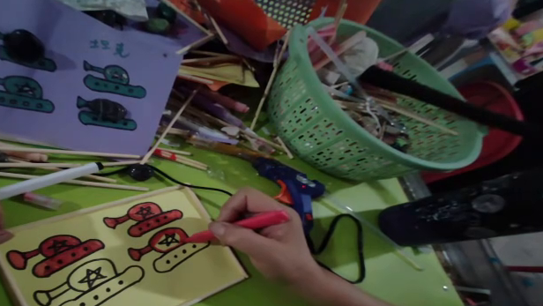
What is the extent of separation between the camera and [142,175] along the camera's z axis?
0.877ft

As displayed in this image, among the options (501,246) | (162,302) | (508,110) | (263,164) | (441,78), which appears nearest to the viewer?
(162,302)

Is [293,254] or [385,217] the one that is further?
[385,217]

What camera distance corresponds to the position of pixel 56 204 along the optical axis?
19.6 cm

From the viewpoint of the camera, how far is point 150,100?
0.285m

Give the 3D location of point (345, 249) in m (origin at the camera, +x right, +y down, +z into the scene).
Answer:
(0.094, 0.162, 0.369)

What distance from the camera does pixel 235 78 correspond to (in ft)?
1.296

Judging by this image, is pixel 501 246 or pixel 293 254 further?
pixel 501 246

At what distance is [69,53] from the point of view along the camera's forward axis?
240mm

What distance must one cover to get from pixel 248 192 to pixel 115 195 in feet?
0.426

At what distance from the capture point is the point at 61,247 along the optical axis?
7.01 inches

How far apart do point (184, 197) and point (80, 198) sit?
0.105 m

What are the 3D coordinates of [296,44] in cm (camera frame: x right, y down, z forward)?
(1.9, -15.1, 37.7)

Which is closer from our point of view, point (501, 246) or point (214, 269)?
point (214, 269)

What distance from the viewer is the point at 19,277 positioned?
14.7cm

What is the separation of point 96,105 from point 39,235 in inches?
6.46

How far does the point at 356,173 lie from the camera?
417 millimetres

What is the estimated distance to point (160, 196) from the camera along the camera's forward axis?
0.266 meters

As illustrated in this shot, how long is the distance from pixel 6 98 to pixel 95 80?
0.261 feet

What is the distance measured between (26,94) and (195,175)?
7.37 inches

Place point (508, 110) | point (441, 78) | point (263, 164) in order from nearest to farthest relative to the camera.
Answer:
point (263, 164) < point (441, 78) < point (508, 110)

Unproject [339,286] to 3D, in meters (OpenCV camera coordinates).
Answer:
(0.063, 0.155, 0.246)

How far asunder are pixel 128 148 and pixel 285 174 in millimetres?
191
